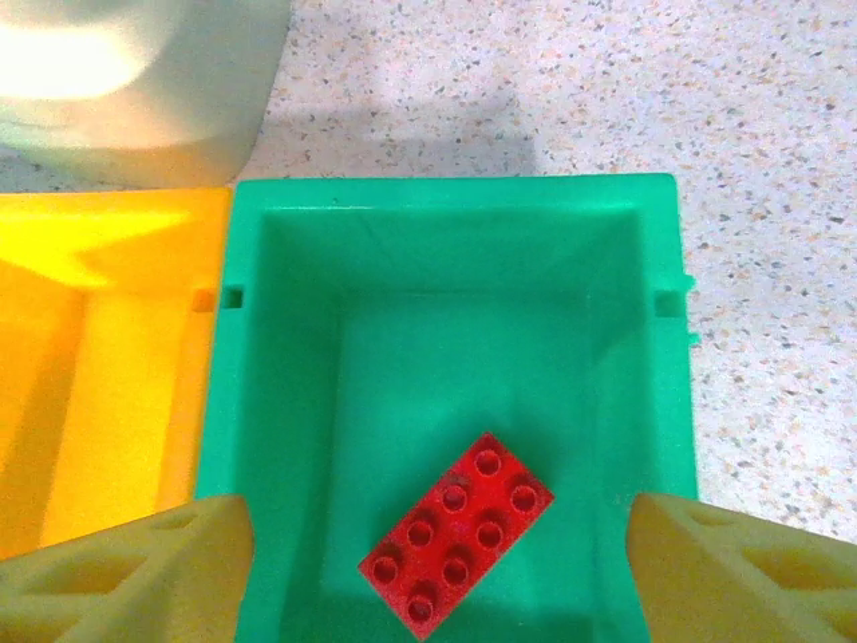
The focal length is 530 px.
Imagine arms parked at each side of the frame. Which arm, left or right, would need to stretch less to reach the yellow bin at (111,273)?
left
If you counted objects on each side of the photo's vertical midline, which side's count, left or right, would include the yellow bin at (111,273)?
left
